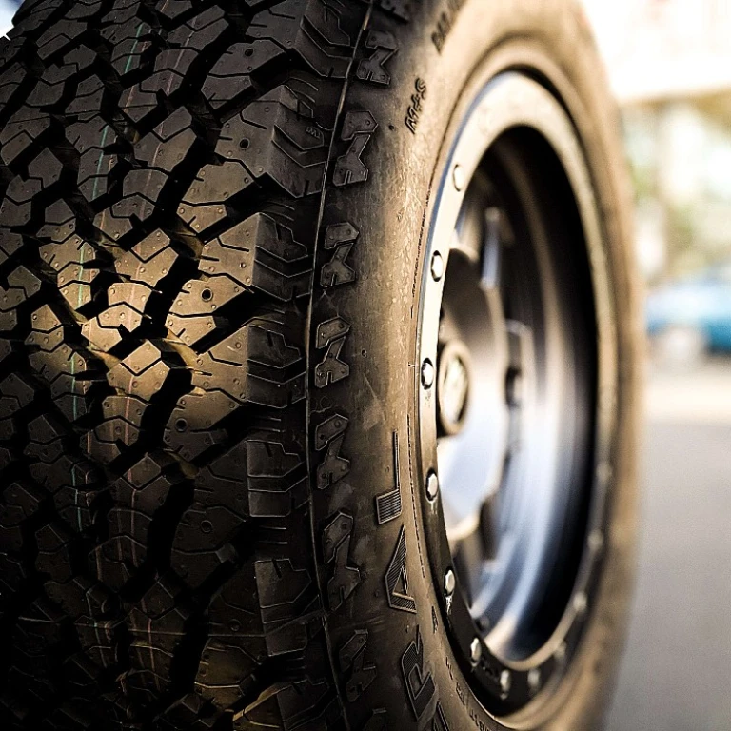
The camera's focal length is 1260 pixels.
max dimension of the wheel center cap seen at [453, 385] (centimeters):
7.2
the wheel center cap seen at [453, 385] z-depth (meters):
0.971
